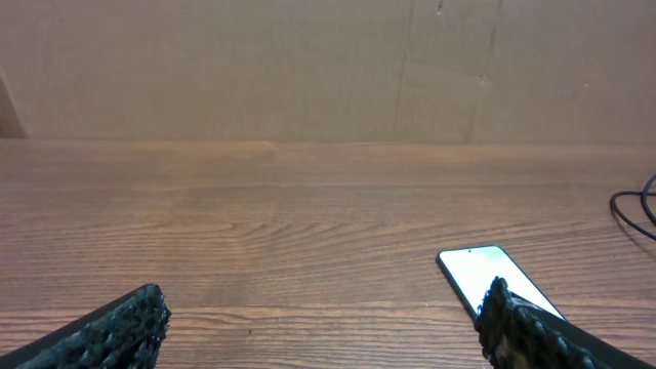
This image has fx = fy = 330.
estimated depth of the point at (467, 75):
0.58m.
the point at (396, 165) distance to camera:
0.55m.
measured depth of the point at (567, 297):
0.32m.
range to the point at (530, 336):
0.08m.
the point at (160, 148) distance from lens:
0.59m.
